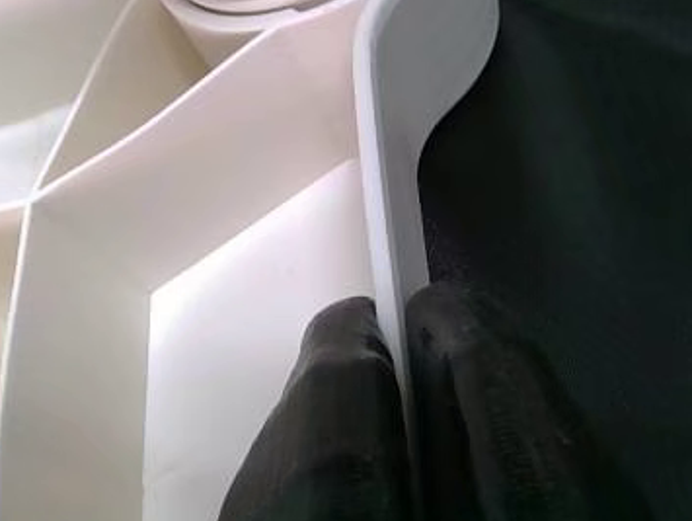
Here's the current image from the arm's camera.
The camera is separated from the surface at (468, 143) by 0.156 metres.
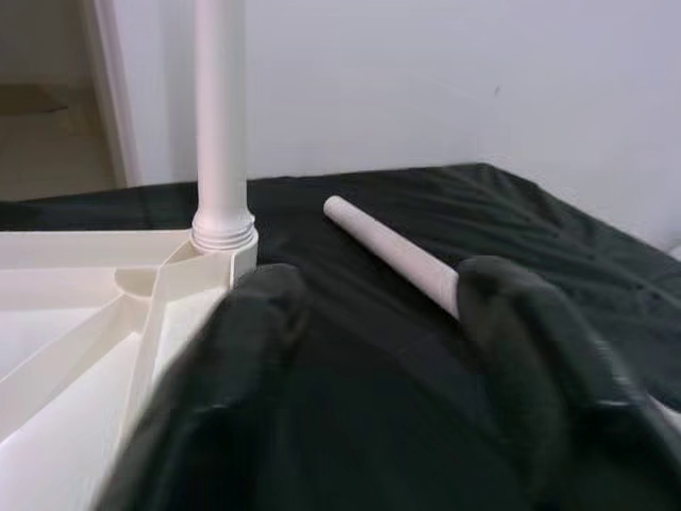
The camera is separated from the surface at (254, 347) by 0.065 metres.
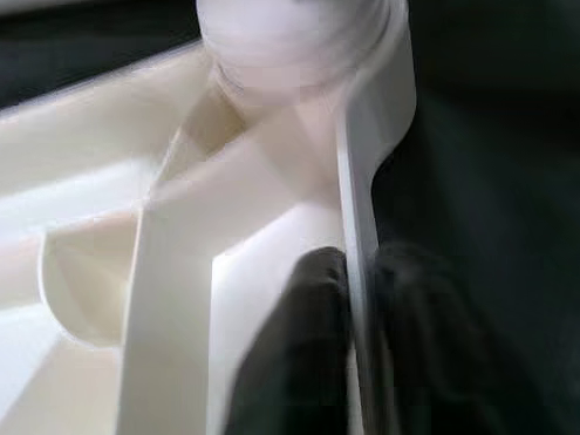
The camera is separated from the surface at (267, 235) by 0.160 metres.
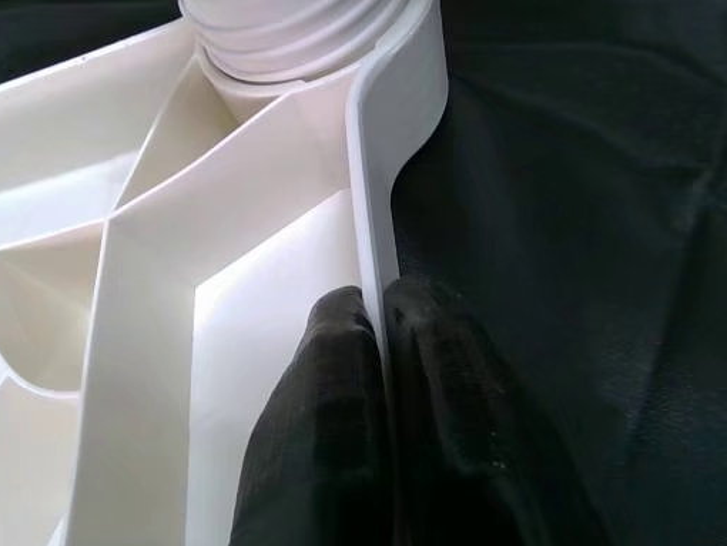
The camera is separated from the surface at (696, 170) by 0.135 metres.
